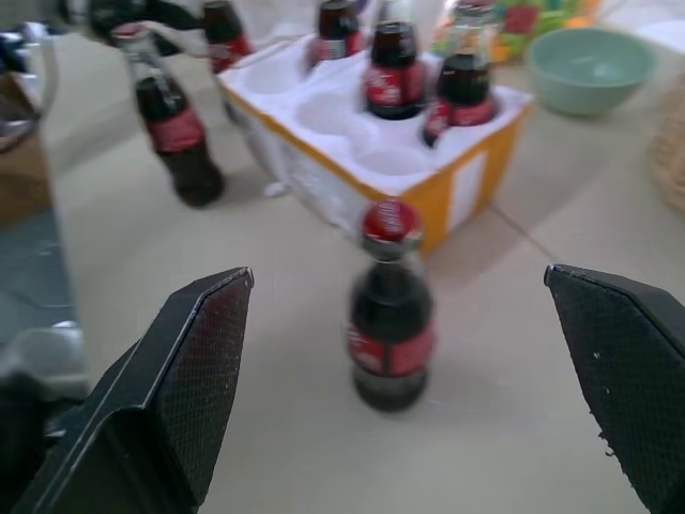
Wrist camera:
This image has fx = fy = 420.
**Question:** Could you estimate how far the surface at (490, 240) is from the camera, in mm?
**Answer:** It's 390 millimeters away.

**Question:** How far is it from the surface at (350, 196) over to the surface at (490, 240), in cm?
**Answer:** Best guess: 14.5 centimeters.

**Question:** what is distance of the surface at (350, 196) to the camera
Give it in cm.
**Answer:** About 33.6 centimeters.

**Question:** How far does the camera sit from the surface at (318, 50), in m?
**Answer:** That's 0.427 meters.

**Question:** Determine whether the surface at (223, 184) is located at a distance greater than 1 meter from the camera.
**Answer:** no

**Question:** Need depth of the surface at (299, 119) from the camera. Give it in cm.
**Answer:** That's 36.9 centimeters.

